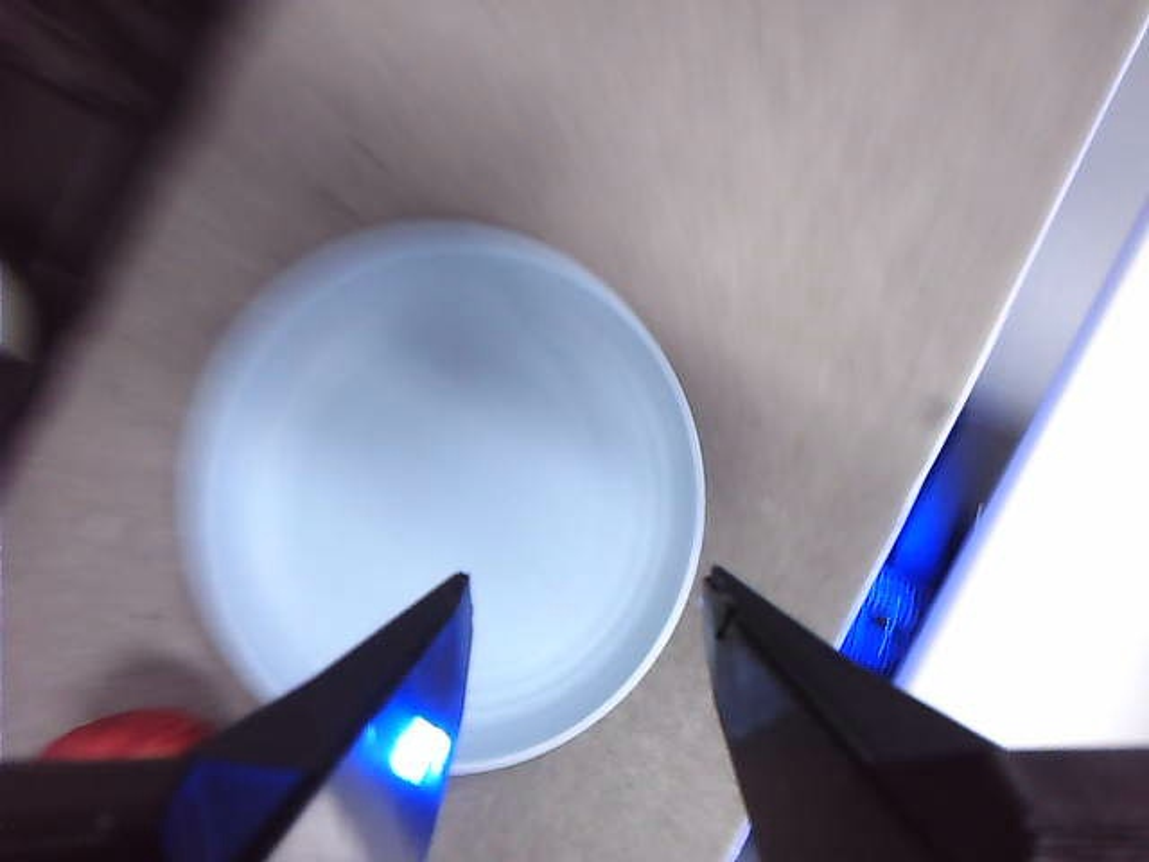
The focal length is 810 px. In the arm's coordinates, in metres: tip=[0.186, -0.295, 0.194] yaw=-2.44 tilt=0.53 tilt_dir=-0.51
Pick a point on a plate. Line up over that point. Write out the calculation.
Plate: at (440, 485)
Going straight down, the gripper lands at: (689, 581)
Offset right in the image ≈ -0.097 m
Offset up in the image ≈ 0.036 m
Image right, in the arm's axes = (cos(yaw), sin(yaw)) = (cos(-2.44), sin(-2.44)) = (-0.764, -0.645)
Image up, in the arm's axes = (-sin(yaw), cos(yaw)) = (0.645, -0.764)
Move = offset right × image right + offset up × image up = -0.097 × (-0.764, -0.645) + 0.036 × (0.645, -0.764) = (0.097, 0.035) m
Goal = tip + move = (0.186, -0.295) + (0.097, 0.035) = (0.283, -0.260) m
Distance to move = √(0.097² + 0.035²) = 0.103 m
Lined up to begin with (within 0.02 m)? 0.103 ≥ 0.02, so no
